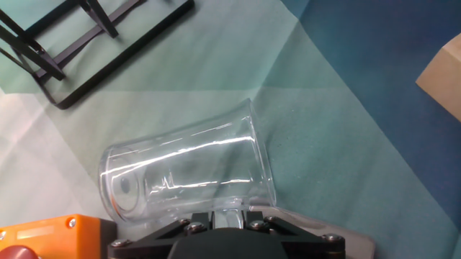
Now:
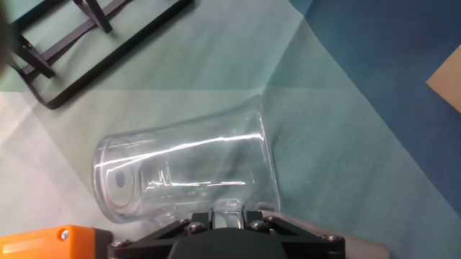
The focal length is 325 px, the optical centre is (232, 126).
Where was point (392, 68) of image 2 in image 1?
[383, 68]
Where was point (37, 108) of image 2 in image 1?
[49, 109]
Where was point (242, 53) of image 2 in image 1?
[239, 55]
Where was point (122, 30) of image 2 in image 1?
[128, 35]
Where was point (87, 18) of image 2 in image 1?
[95, 24]
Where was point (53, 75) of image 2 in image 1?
[64, 77]
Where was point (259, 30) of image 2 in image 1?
[256, 33]
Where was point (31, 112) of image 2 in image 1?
[43, 112]
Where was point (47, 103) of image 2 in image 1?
[58, 104]
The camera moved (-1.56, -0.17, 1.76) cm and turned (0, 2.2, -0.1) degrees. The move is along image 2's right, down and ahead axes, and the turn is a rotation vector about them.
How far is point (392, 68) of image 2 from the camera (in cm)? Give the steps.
Match in image 1: (383, 68)
Lens distortion: small
Corrected for the turn = (383, 68) rotated by (0, -2.2, 0.1) degrees = (368, 69)
Shift in x = 368 - 392 = -24 px
Pixels from centre = 368 - 232 = 136 px
Depth = (focal length · move right - pixels from centre · move ahead) / shift = (325 · (-1.56) - 136 · 1.76) / (-24) = (-507 - 239.36) / (-24) = -746.36 / (-24) = 31.1 cm
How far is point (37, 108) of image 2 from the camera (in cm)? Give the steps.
Match in image 1: (49, 109)
Lens distortion: small
Corrected for the turn = (49, 109) rotated by (0, -2.2, 0.1) degrees = (32, 108)
Shift in x = 32 - 37 = -5 px, too small to triangulate
Estimated depth ≈ 34.1 cm
